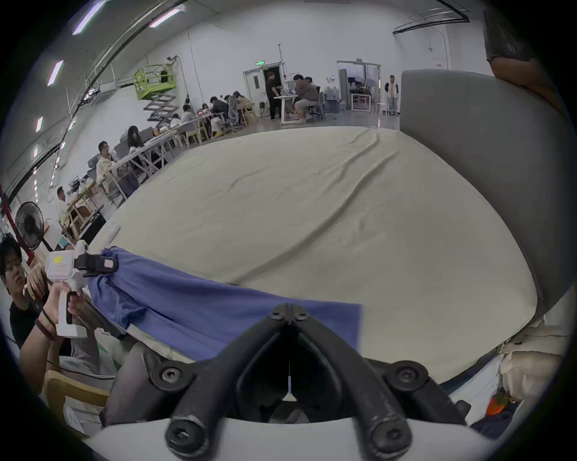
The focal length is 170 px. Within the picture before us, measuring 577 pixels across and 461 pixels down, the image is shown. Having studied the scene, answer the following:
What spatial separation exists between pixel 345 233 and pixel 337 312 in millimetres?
180

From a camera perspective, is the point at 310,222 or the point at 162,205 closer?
the point at 310,222

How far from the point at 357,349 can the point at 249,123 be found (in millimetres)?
6108

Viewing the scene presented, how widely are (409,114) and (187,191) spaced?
1431 mm

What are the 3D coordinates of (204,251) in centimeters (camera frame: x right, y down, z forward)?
(-20.6, 5.1, 38.4)

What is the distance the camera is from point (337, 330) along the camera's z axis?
0.220 meters

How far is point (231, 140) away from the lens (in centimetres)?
121.6

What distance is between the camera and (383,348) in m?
0.188

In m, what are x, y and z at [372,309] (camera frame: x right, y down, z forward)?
(0.136, 0.127, 0.236)

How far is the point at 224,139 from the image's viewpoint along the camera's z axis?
12.326 feet

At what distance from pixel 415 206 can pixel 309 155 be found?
0.492 metres

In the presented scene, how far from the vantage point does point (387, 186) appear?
0.469 meters

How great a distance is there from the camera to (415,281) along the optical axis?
0.251 metres

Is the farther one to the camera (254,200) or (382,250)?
(254,200)

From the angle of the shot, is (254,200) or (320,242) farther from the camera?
(254,200)

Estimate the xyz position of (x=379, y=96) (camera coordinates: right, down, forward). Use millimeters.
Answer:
(3526, -5195, 4618)

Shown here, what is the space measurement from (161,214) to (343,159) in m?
0.768

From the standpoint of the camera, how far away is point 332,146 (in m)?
0.763

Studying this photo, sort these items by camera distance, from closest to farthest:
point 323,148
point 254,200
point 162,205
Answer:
1. point 254,200
2. point 162,205
3. point 323,148

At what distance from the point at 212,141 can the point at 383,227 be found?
488.7cm

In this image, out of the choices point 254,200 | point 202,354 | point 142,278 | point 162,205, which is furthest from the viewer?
point 162,205

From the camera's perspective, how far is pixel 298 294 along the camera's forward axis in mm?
278

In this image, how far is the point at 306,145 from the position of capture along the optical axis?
818 mm
